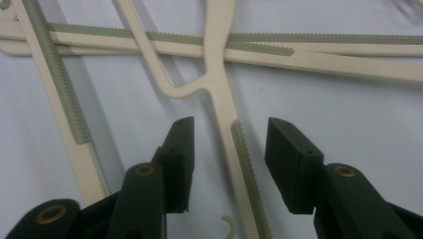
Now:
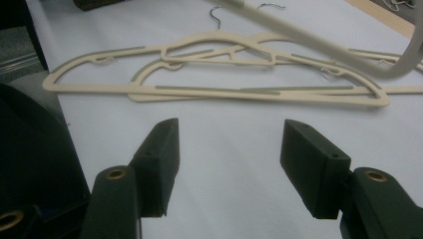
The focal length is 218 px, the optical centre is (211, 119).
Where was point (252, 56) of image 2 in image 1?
out of view
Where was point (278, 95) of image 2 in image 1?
[289, 55]
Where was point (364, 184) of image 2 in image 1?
on the gripper
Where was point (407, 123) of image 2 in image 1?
out of view
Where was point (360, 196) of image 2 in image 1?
on the gripper
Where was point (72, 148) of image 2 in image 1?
out of view
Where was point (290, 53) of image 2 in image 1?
out of view
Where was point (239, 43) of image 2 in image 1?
out of view
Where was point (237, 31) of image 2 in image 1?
out of view
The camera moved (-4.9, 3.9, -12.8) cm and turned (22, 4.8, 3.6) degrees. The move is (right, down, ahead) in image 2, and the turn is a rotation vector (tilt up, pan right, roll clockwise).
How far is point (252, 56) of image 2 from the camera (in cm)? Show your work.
In image 1: out of view, so can't triangulate
Depth ≈ 30.9 cm
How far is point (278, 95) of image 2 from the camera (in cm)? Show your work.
In image 1: (289, 55)
Lens distortion: small
Without the rotation = (289, 55) rotated by (-22, -4.8, -3.6) degrees = (265, 137)
Disparity in y = 137 − 95 = 42 px
Pixels from centre = 137 − 119 = 18 px
Depth = (focal length × move down − pixels from centre × move ahead) ÷ disparity = (218 × 3.9 − 18 × (-12.8)) ÷ 42 = (850.2 − (-230.4)) ÷ 42 = 1080.6 ÷ 42 = 25.7 cm
